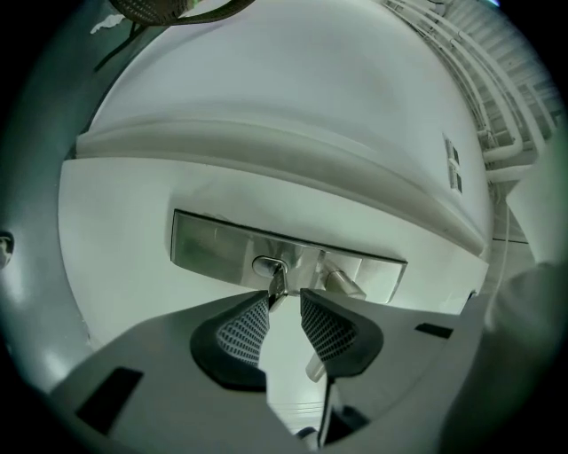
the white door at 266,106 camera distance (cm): 19
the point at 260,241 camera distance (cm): 13
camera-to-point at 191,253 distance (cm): 13
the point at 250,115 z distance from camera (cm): 18
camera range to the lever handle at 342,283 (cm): 13
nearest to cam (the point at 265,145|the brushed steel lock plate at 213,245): brushed steel lock plate at 213,245
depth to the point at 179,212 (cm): 13
